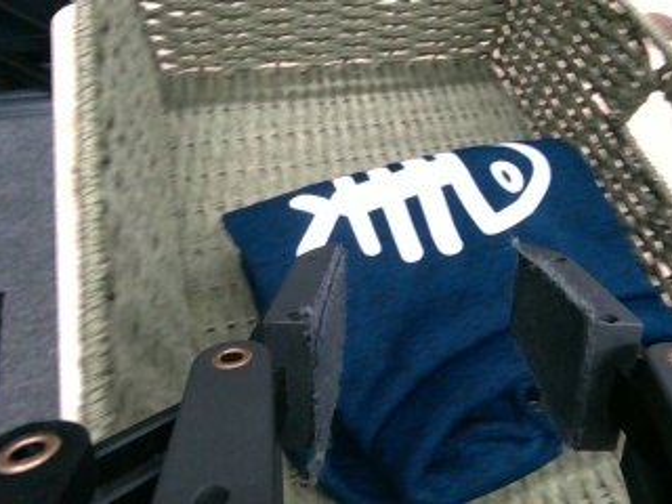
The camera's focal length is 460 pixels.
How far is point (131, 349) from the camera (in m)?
0.13
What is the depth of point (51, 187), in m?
1.07
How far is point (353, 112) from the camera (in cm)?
32.9
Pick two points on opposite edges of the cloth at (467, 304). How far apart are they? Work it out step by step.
Real size ≈ 15.5 cm
Edges: (415, 160), (529, 472)
Size in pixels = √((529 − 415)² + (472 − 160)²) = 332 px
